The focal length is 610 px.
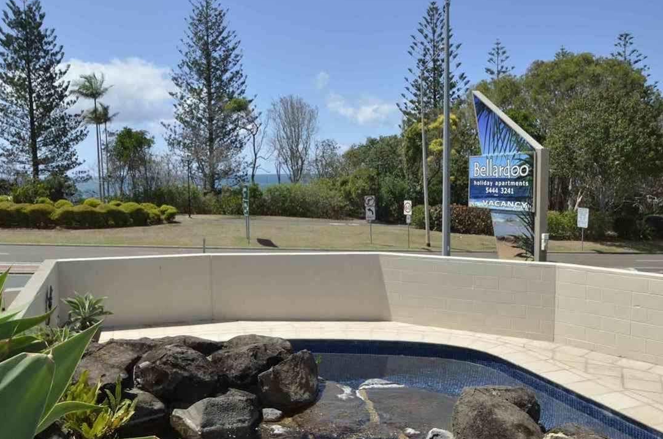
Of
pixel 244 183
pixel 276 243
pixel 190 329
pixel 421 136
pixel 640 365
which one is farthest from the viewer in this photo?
pixel 244 183

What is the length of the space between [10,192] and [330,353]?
30639 mm

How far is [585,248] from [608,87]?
11.0m

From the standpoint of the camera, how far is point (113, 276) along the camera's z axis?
27.2 feet

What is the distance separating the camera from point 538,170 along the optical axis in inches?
357

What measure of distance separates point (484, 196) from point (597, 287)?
340 cm

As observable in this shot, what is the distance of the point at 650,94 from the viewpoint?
35.1m

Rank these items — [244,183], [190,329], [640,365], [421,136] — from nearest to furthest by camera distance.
[640,365] < [190,329] < [421,136] < [244,183]

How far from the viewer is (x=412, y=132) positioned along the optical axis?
3029 centimetres

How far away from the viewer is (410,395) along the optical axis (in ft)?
22.3

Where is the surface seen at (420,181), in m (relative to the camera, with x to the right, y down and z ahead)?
(4.37, -1.91, 30.20)

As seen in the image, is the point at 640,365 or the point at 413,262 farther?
the point at 413,262

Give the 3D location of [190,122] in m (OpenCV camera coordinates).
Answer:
(-9.11, -6.32, 38.78)

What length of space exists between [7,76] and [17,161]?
493cm

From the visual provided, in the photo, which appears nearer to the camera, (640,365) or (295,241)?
(640,365)

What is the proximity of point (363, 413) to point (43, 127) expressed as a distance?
111ft

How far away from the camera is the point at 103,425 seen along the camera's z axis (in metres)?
4.99

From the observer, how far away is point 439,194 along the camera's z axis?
28.9 meters

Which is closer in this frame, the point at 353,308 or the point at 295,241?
the point at 353,308

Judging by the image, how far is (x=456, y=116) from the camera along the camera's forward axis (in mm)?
31048

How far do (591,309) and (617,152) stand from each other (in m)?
19.1

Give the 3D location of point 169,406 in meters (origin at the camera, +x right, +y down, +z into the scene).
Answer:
(-1.65, 1.89, 6.24)

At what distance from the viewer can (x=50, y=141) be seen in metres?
35.1
